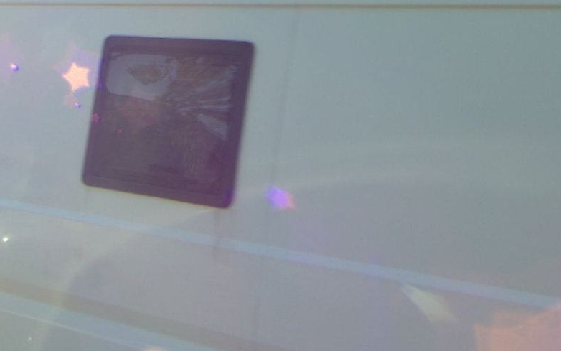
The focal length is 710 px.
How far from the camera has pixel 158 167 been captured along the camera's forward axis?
2.18 m

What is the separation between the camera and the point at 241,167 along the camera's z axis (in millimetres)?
2033

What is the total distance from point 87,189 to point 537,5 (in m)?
1.37

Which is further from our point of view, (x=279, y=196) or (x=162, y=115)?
(x=162, y=115)

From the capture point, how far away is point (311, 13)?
6.88 ft

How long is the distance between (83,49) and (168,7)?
1.08 ft

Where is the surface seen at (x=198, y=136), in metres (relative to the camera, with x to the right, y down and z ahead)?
(-0.25, -0.11, 2.17)

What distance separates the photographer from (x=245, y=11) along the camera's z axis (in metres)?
2.14

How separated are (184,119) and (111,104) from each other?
245 millimetres

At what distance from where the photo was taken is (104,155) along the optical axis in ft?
7.27

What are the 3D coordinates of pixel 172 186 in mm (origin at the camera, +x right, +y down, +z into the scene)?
(-319, 31, 2071)

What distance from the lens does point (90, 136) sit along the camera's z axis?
2.25 metres

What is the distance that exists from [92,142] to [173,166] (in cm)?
30

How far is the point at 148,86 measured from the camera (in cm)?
225

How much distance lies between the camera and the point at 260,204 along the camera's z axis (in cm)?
208

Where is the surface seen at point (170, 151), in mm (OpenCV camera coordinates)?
(-346, -74, 2202)

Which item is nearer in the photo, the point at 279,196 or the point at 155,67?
the point at 279,196

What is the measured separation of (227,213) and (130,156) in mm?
386

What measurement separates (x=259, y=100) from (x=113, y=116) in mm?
493

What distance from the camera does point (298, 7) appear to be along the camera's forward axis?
2.09 m
